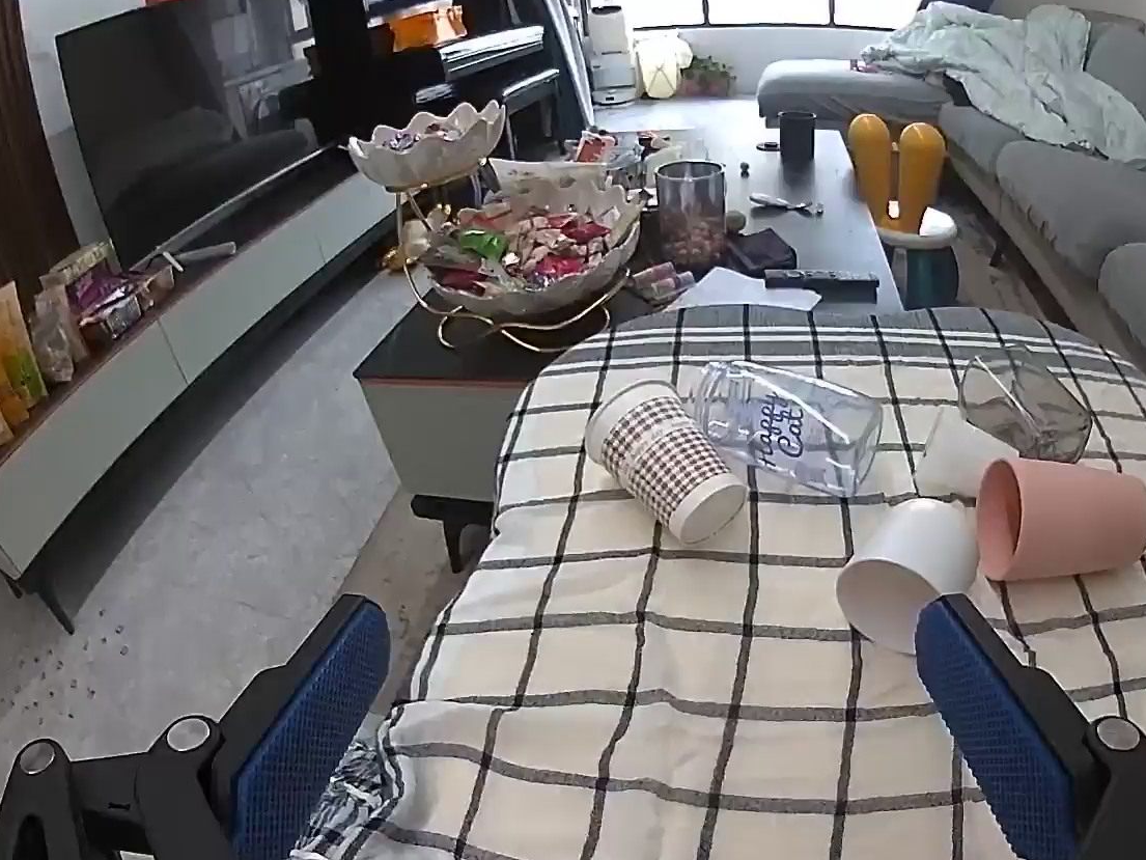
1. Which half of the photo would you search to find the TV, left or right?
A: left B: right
A
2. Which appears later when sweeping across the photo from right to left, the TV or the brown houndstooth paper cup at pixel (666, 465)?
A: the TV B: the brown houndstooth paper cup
A
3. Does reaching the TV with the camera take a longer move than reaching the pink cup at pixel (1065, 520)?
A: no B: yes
B
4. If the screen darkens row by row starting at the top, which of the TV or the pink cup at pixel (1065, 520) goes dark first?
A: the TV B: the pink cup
A
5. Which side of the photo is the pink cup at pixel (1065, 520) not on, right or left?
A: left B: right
A
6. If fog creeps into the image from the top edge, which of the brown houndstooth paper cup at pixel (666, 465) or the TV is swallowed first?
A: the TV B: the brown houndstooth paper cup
A
